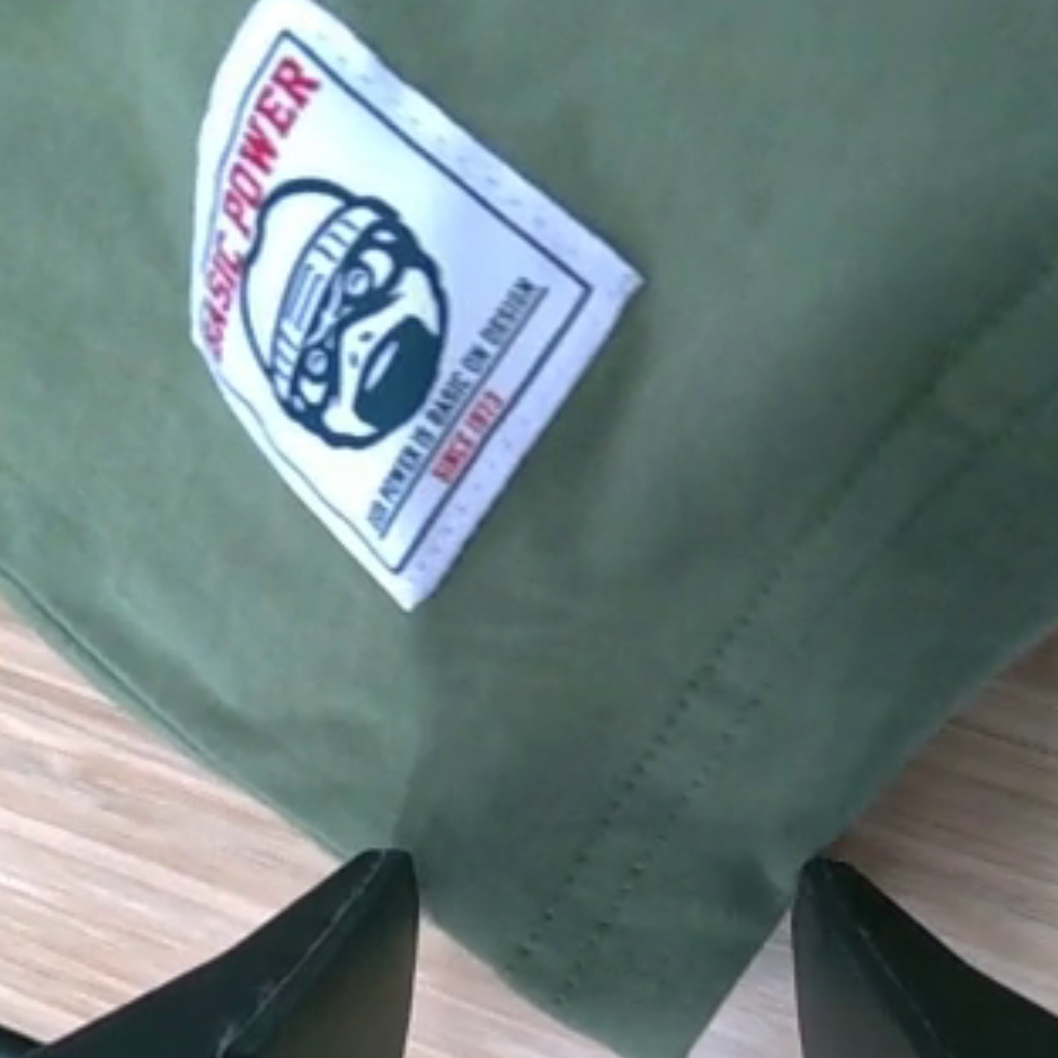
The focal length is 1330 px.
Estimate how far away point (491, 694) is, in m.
0.145
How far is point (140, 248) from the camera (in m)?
0.140
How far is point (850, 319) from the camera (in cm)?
11.1
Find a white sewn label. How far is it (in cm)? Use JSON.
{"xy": [400, 309], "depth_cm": 12.1}
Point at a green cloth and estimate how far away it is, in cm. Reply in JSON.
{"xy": [1046, 241], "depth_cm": 10.3}
